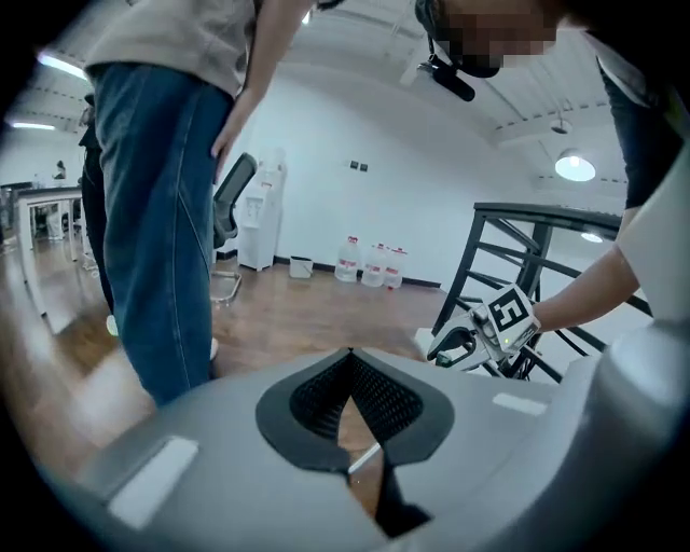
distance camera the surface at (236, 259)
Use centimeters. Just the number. 158.4
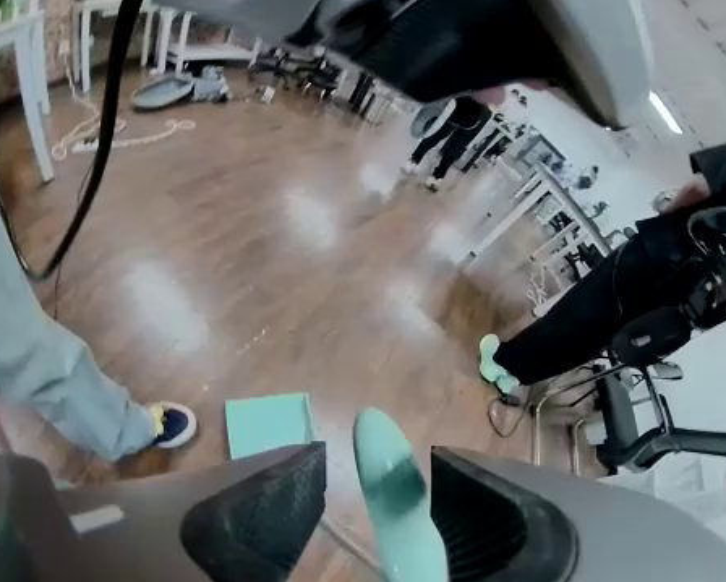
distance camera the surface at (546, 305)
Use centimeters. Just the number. 147.3
